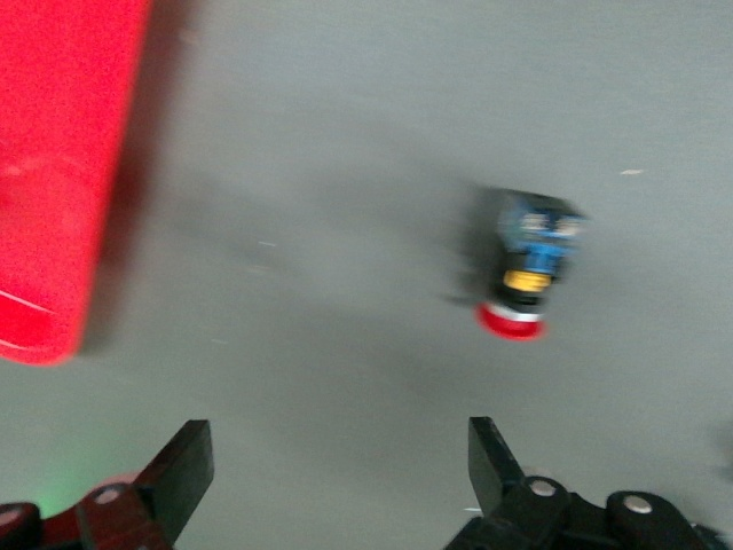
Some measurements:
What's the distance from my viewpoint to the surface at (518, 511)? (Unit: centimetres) 9.7 cm
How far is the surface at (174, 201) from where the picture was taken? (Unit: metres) 0.261 m
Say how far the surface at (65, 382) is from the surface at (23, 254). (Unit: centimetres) 10.7 cm
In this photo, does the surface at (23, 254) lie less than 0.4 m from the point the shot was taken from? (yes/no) yes
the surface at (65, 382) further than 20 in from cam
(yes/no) no
